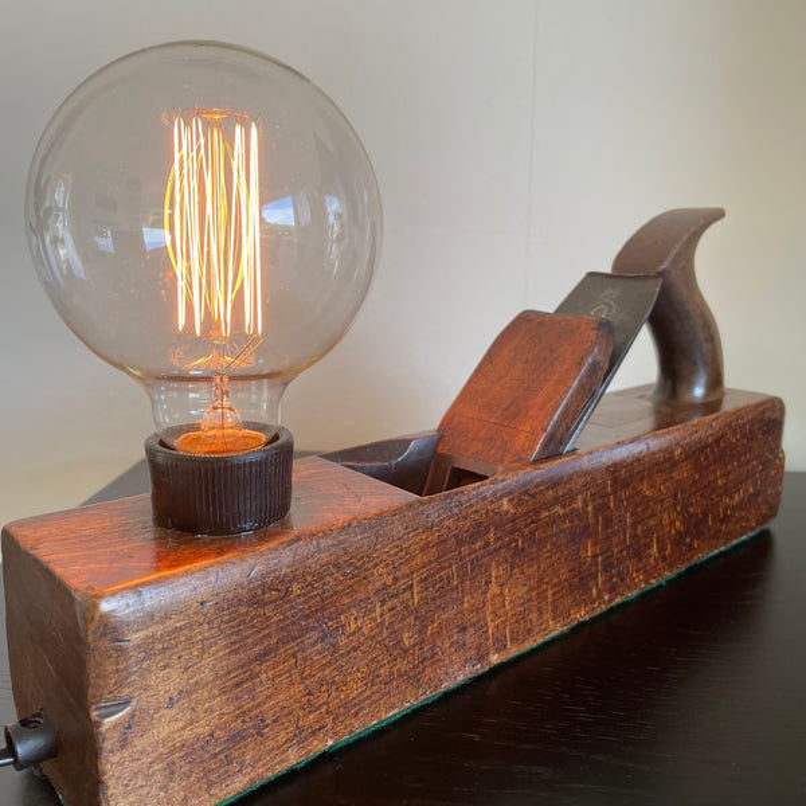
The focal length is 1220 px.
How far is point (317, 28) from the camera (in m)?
0.735
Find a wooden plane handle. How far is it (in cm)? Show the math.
Location: (679, 305)
Endpoints: (664, 212), (693, 402)
Span in the image = sqrt((693 - 664)**2 + (402 - 212)**2) = 192 px
Physical span ~ 9.3 cm
Depth = focal length * physical span / span in the image = 1220 * 9.3 / 192 = 59.1 cm
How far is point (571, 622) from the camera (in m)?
0.475
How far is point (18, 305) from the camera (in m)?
0.772
